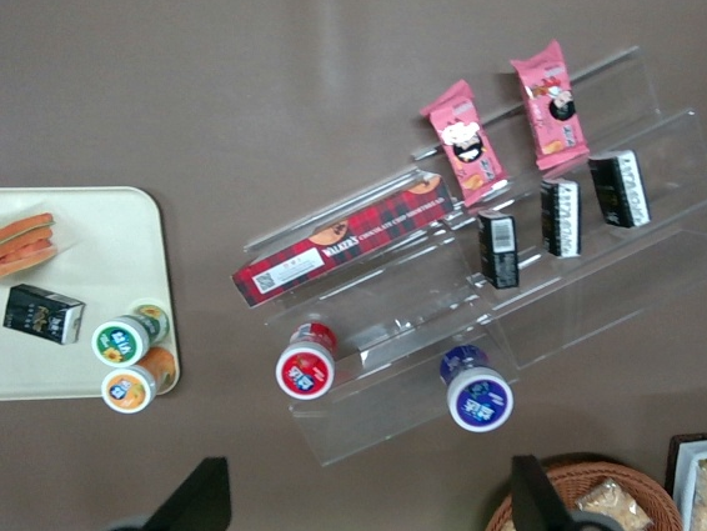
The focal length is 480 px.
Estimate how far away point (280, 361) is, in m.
0.455
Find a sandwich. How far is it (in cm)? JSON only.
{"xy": [25, 243], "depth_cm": 55.9}
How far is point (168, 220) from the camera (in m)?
0.581
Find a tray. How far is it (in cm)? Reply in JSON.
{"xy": [88, 220], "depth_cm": 57.2}
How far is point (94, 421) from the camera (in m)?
0.636
